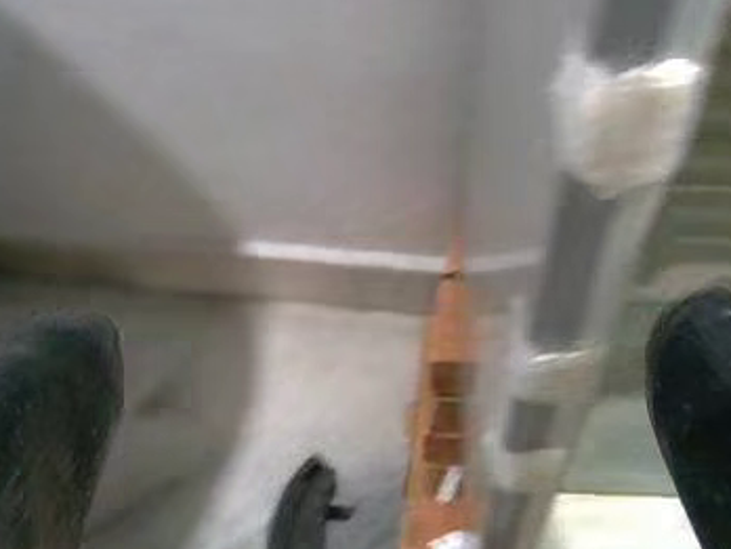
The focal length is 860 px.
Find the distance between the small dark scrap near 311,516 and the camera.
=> That's 86.0 centimetres.
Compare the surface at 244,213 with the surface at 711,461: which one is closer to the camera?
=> The nearer one is the surface at 711,461.
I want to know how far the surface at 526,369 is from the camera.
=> The surface at 526,369 sits about 33.2 centimetres away.
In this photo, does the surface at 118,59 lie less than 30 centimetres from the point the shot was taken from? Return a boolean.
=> false
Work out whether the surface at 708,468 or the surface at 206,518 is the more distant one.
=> The surface at 206,518 is the more distant one.
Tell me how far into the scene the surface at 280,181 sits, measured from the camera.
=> About 89.8 centimetres from the camera.
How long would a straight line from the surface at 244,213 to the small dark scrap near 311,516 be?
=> Close to 33.4 centimetres.
